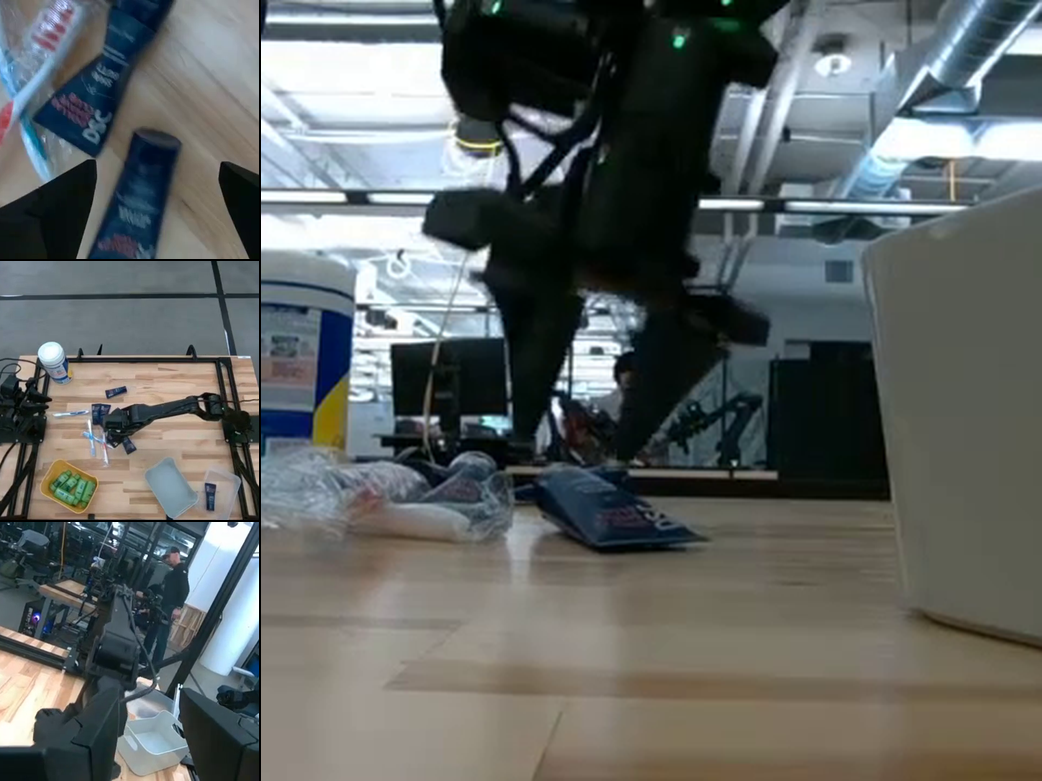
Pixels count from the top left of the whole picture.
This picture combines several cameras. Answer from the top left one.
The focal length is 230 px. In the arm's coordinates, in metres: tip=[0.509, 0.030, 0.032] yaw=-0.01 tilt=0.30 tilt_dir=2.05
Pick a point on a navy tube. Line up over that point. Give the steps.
Navy tube: pixel (137, 190)
Spot straight below the gripper: (160, 163)
Error right in the picture ~ -0.012 m
Error up in the picture ~ -0.015 m
Picture right, in the arm's axes = (cos(yaw), sin(yaw)) = (cos(-0.01), sin(-0.01)) = (1.000, -0.010)
Picture up, in the arm's axes = (-sin(yaw), cos(yaw)) = (0.010, 1.000)
Move = error right * picture right + error up * picture up = -0.012 * (1.000, -0.010) + (-0.015) * (0.010, 1.000) = (-0.012, -0.015) m
New position = tip + move = (0.509, 0.030) + (-0.012, -0.015) = (0.497, 0.015) m
Length of the move = sqrt((-0.012)**2 + (-0.015)**2) = 0.019 m
Already lined up (within 0.02 m)? 0.019 < 0.02, so yes
